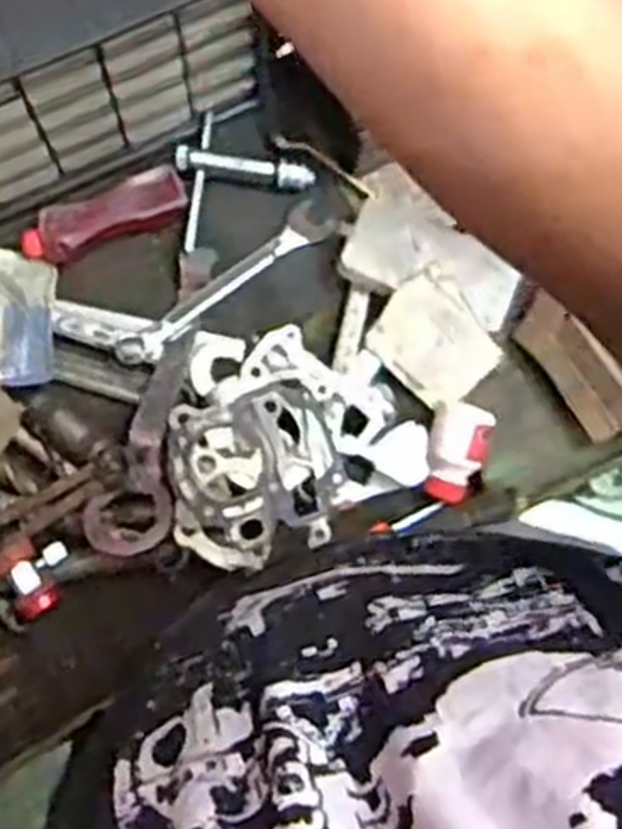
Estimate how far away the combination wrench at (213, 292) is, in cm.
84.6
